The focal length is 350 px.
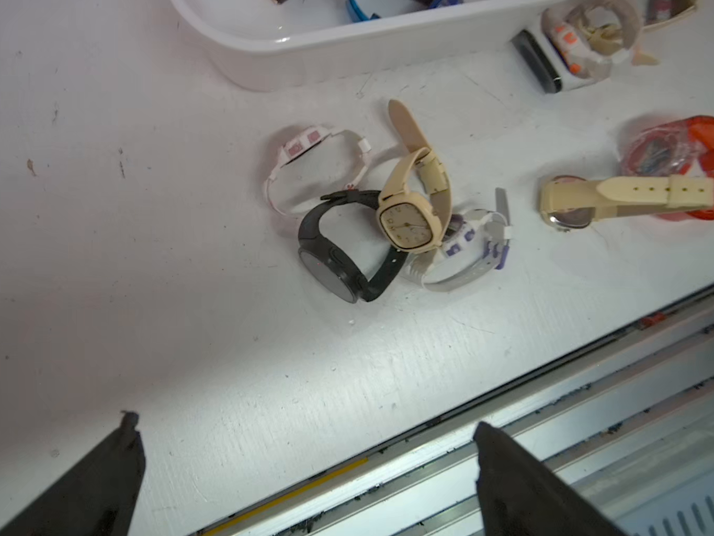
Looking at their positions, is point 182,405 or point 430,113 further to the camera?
point 430,113

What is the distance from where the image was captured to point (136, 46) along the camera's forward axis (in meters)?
0.204

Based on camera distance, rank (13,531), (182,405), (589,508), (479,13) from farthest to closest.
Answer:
(182,405), (479,13), (589,508), (13,531)

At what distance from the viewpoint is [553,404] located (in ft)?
0.850

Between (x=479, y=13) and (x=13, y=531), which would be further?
(x=479, y=13)

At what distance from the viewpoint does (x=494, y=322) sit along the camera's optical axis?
0.253 metres

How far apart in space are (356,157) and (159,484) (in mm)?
229

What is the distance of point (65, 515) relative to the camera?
0.202 ft

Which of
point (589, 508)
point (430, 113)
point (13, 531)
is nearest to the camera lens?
point (13, 531)

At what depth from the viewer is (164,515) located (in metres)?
0.204

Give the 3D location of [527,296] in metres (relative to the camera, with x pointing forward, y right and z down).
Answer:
(0.258, 0.111, 0.017)

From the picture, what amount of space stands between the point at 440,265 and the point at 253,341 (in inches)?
5.04

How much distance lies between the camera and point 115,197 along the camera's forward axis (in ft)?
0.656

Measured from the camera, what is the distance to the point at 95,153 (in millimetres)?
198

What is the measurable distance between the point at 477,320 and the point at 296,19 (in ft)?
0.737

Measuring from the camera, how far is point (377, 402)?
0.769ft

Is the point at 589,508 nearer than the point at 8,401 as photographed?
Yes

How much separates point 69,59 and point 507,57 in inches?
11.70

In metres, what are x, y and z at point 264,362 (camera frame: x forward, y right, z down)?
(0.219, -0.059, 0.056)

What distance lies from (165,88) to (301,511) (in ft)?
0.875

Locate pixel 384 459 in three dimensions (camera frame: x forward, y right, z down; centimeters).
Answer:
(23.5, 1.5, 11.3)

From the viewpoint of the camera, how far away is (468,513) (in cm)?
24.5

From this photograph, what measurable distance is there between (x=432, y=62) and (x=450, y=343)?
18.0 cm
